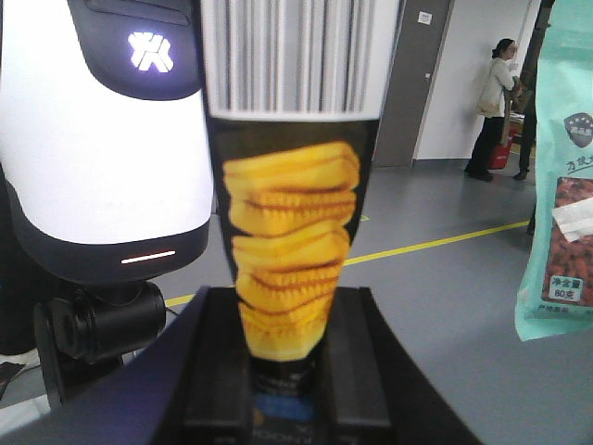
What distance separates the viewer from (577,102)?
247 mm

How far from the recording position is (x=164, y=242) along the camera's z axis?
2.052ft

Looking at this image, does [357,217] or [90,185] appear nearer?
[357,217]

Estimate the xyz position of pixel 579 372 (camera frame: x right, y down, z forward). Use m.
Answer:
(1.188, 0.686, 1.857)

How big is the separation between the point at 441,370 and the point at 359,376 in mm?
1904

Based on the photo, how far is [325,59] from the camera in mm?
71

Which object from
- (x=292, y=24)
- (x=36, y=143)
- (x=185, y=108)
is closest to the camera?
(x=292, y=24)

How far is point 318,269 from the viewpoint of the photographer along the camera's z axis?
0.08 metres

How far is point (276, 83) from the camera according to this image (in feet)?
0.23

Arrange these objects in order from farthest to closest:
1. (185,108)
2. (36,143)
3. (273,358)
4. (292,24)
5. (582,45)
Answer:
1. (185,108)
2. (36,143)
3. (582,45)
4. (273,358)
5. (292,24)

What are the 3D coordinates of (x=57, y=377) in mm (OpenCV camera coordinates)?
(-412, 315, 828)

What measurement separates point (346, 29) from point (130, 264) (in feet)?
1.91

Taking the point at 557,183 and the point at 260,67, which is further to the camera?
the point at 557,183

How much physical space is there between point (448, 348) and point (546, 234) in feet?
6.04

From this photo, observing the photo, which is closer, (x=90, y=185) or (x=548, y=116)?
(x=548, y=116)

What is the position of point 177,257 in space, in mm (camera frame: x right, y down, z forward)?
(-155, 77, 649)

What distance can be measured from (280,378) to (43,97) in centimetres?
51.9

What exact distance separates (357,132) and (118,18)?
535 mm

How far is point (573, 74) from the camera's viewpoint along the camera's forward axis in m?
0.25

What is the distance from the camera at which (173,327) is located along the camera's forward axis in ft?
0.31

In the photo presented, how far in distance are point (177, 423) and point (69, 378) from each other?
898mm

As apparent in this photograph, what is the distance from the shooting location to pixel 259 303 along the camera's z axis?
8.5 centimetres

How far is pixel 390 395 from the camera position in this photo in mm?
78
